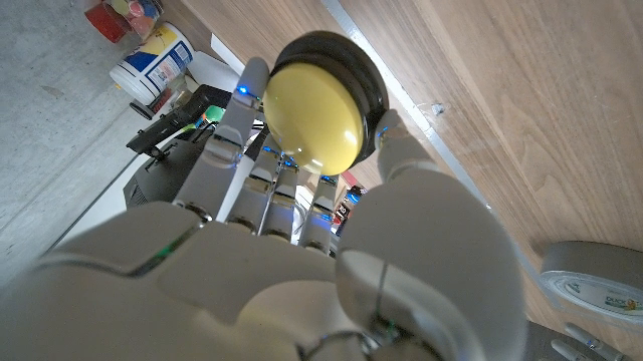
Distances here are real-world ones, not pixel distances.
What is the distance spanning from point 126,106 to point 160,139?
69.9cm

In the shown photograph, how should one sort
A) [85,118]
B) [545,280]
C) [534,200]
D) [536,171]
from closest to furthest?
[536,171]
[534,200]
[545,280]
[85,118]

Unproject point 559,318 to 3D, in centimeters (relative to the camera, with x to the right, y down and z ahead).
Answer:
(63.5, 32.2, 58.4)

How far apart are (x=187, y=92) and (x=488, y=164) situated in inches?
43.46

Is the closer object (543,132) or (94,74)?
(543,132)

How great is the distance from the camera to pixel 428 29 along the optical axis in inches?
9.05

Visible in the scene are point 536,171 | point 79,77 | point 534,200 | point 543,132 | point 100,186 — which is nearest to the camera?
point 543,132

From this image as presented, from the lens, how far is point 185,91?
96.3cm

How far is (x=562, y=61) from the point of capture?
0.193 metres

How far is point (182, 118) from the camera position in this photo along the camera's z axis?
1.993 feet

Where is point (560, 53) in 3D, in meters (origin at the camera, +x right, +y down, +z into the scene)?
(0.207, -0.104, 0.190)

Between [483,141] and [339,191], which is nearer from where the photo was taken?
[483,141]

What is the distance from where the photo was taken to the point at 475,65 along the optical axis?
0.760 ft

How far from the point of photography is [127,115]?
1.189 meters

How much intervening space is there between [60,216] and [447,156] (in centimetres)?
202.5

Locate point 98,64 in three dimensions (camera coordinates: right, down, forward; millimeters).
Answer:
(-756, -389, 771)

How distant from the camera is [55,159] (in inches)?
36.73

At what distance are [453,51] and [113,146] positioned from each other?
1719 millimetres

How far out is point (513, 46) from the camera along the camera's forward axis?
203mm

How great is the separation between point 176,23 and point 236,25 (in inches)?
15.40

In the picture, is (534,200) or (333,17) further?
(534,200)

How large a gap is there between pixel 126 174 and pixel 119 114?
858 millimetres

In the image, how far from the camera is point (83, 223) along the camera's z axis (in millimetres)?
1622
